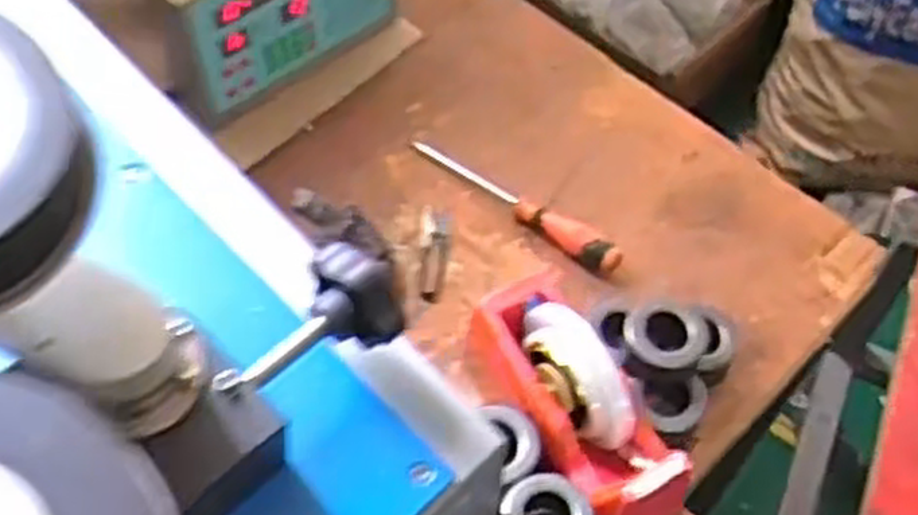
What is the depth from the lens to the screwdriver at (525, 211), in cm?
91.9
